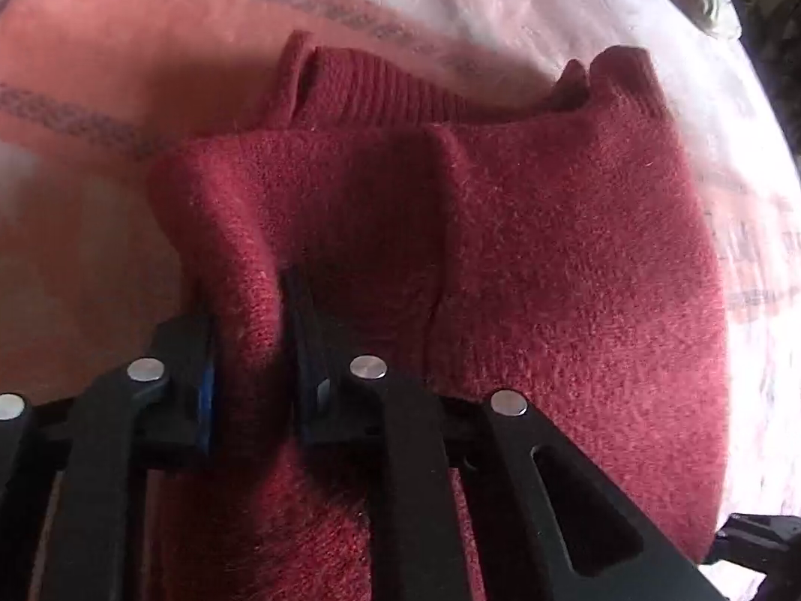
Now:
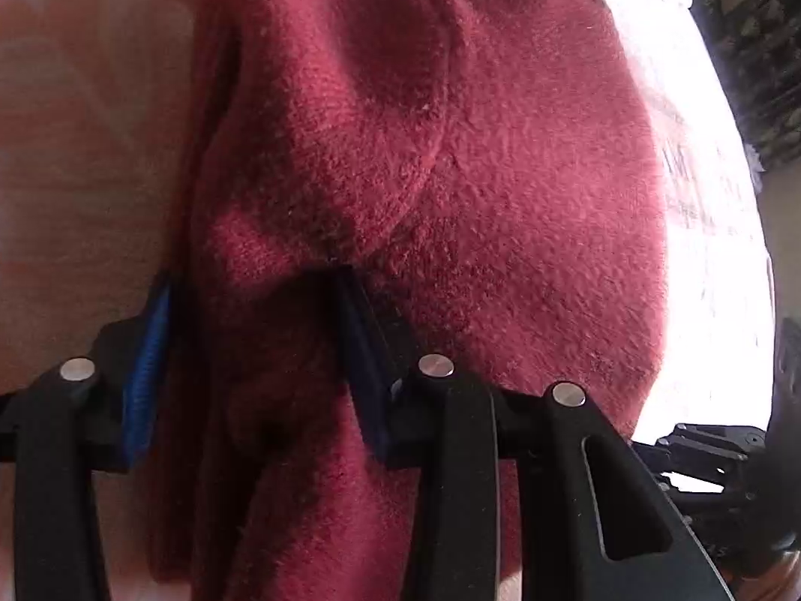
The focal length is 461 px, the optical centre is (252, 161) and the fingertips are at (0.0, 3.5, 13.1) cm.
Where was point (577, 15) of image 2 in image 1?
[634, 152]
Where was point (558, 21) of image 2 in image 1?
[610, 173]
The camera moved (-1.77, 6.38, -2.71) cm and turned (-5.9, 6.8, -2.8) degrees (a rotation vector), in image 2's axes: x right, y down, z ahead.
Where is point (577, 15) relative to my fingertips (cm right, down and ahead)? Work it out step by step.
Same point in image 1: (634, 152)
Lens distortion: too large to triangulate
Estimated depth ≈ 18.9 cm
Right of the camera ≈ 17.0 cm
Down from the camera ≈ -7.7 cm
Offset = (right, down, depth) − fingertips = (17.0, -7.7, 18.9) − (0.0, 3.5, 13.1) = (17.0, -11.2, 5.8) cm
Would the fingertips close on that exact spot? no
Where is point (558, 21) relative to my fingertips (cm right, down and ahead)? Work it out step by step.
Same point in image 1: (610, 173)
Lens distortion: too large to triangulate
Estimated depth ≈ 18.1 cm
Right of the camera ≈ 14.9 cm
Down from the camera ≈ -6.8 cm
Offset = (right, down, depth) − fingertips = (14.9, -6.8, 18.1) − (0.0, 3.5, 13.1) = (14.9, -10.3, 5.0) cm
Would the fingertips close on that exact spot? no
